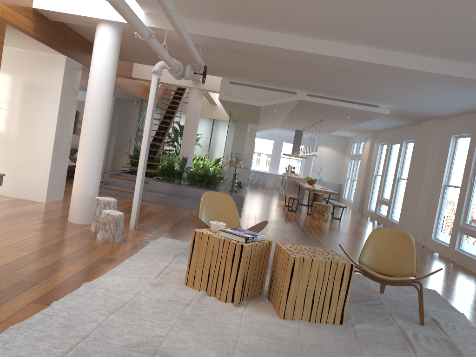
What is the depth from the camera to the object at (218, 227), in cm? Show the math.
Edge pixels: (210, 225), (226, 225)
True size across the view ≈ 14.2 cm
Size in the image = 226 - 210 = 16 px
Focal length ≈ 410 px
Distance from the camera = focal length * true size / size in the image = 410 * 14.2 / 16 = 363.9 cm
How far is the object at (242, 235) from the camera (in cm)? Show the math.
Edge pixels: (220, 229), (261, 240)
True size across the view ≈ 37.9 cm
Size in the image = sqrt((261 - 220)^2 + (240 - 229)^2) = 42 px
Distance from the camera = focal length * true size / size in the image = 410 * 37.9 / 42 = 370.0 cm
